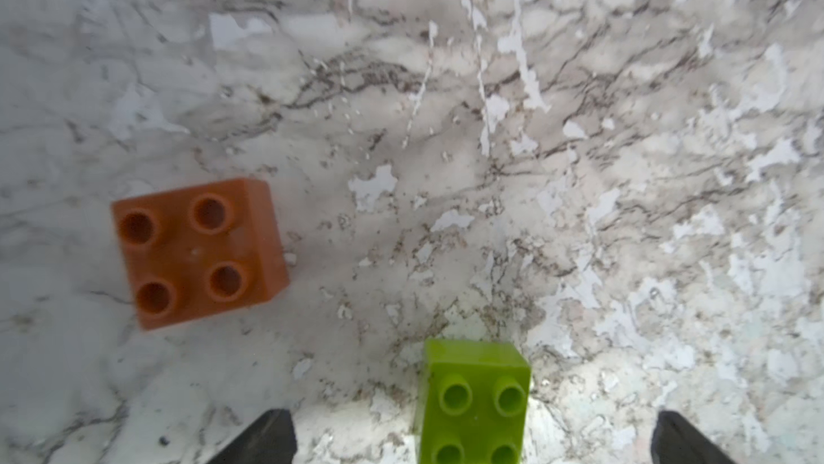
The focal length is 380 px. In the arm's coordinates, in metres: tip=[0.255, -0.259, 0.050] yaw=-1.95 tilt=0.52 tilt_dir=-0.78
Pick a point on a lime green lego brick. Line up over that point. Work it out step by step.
Lime green lego brick: at (473, 417)
Where the gripper would land: (457, 404)
Gap right in the image ≈ 0.005 m
Gap up in the image ≈ -0.004 m
Image right, in the arm's axes = (cos(yaw), sin(yaw)) = (cos(-1.95), sin(-1.95)) = (-0.370, -0.929)
Image up, in the arm's axes = (-sin(yaw), cos(yaw)) = (0.929, -0.370)
Move = gap right × image right + gap up × image up = 0.005 × (-0.370, -0.929) + (-0.004) × (0.929, -0.370) = (-0.006, -0.003) m
New position = tip + move = (0.255, -0.259) + (-0.006, -0.003) = (0.249, -0.262) m
Distance to move = √((-0.006)² + (-0.003)²) = 0.007 m
Lined up before the move (within 0.02 m)? 0.007 < 0.02, so yes
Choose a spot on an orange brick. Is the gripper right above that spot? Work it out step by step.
Orange brick: at (196, 254)
Where the gripper would land: (457, 404)
Gap right in the image ≈ -0.067 m
Gap up in the image ≈ 0.040 m
Image right, in the arm's axes = (cos(yaw), sin(yaw)) = (cos(-1.95), sin(-1.95)) = (-0.370, -0.929)
Image up, in the arm's axes = (-sin(yaw), cos(yaw)) = (0.929, -0.370)
Move = gap right × image right + gap up × image up = -0.067 × (-0.370, -0.929) + 0.040 × (0.929, -0.370) = (0.062, 0.047) m
New position = tip + move = (0.255, -0.259) + (0.062, 0.047) = (0.317, -0.212) m
Distance to move = √(0.062² + 0.047²) = 0.078 m
Lined up (within 0.02 m)? 0.078 ≥ 0.02, so no
